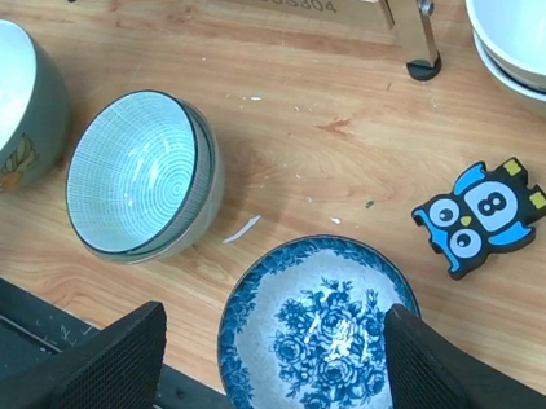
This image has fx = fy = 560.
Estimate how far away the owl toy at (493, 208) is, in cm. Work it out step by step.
Actual span ≈ 6.5 cm
Edges: (434, 248), (529, 185)
Span in the image = √((529 - 434)² + (248 - 185)²) = 114 px
Depth = focal length × actual span / span in the image = 560 × 6.5 / 114 = 31.9 cm
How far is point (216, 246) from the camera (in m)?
0.412
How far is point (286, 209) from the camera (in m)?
0.398
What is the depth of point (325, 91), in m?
0.411
